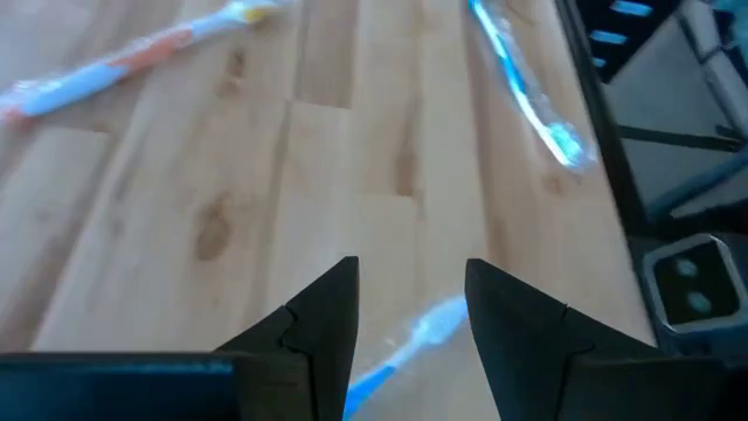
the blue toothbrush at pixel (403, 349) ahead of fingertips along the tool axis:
47 mm
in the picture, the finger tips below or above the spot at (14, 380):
above
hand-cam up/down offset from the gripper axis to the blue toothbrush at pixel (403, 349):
down: 63 mm
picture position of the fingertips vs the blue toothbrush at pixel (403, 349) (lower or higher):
higher
